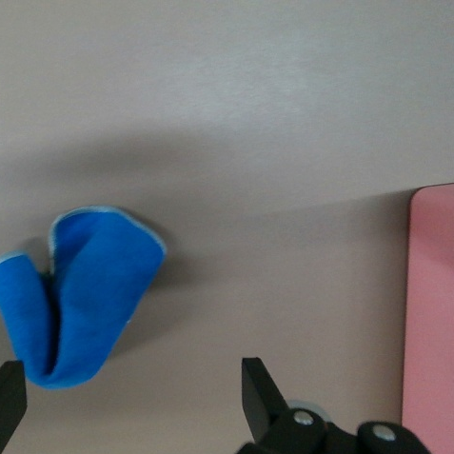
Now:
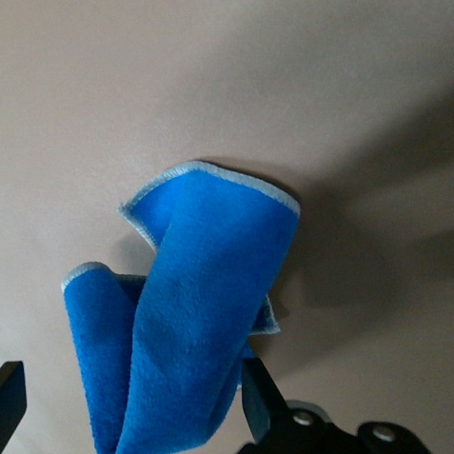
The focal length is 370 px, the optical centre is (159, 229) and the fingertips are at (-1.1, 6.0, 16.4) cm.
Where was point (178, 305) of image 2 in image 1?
[102, 288]
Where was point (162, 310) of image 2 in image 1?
[91, 290]
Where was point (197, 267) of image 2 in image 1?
[116, 269]
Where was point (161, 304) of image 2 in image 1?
[91, 286]
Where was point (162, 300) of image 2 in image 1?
[91, 284]
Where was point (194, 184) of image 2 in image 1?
[115, 221]
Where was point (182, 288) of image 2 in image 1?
[105, 280]
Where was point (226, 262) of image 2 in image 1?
[133, 270]
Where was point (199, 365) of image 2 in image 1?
[112, 325]
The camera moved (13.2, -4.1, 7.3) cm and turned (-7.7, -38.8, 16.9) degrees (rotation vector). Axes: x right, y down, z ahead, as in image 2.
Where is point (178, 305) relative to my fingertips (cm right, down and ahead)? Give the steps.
Same point in image 1: (102, 288)
Lens distortion: small
With the camera's turn undone = (102, 288) rotated by (7.7, 38.8, -16.9) degrees = (384, 216)
Disparity in x = 384 - 178 = 206 px
Pixels from centre = 384 - 159 = 225 px
Depth = (focal length * move right - pixels from centre * move ahead) / disparity = (370 * 13.2 - 225 * 7.3) / 206 = (4884 - 1642.5) / 206 = 3241.5 / 206 = 15.7 cm
Right of the camera = (x - centre x) * depth / focal length = (178 - 159) * 15.7 / 370 = 0.8 cm
Down from the camera = (y - centre y) * depth / focal length = (305 - 229) * 15.7 / 370 = 3.2 cm
From the fingertips = (right, down, depth) - fingertips = (0.8, 3.2, 15.7) - (-1.1, 6.0, 16.4) = (1.9, -2.8, -0.7) cm
Between the fingers? no
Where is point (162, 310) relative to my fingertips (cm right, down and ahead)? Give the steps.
Same point in image 1: (91, 290)
Lens distortion: small
With the camera's turn undone = (91, 290) rotated by (7.7, 38.8, -16.9) degrees = (371, 221)
Disparity in x = 371 - 162 = 209 px
Pixels from centre = 371 - 159 = 212 px
Depth = (focal length * move right - pixels from centre * move ahead) / disparity = (370 * 13.2 - 212 * 7.3) / 209 = (4884 - 1547.6) / 209 = 3336.4 / 209 = 16.0 cm
Right of the camera = (x - centre x) * depth / focal length = (162 - 159) * 16.0 / 370 = 0.1 cm
Down from the camera = (y - centre y) * depth / focal length = (310 - 229) * 16.0 / 370 = 3.5 cm
From the fingertips = (right, down, depth) - fingertips = (0.1, 3.5, 16.0) - (-1.1, 6.0, 16.4) = (1.2, -2.5, -0.4) cm
Between the fingers? no
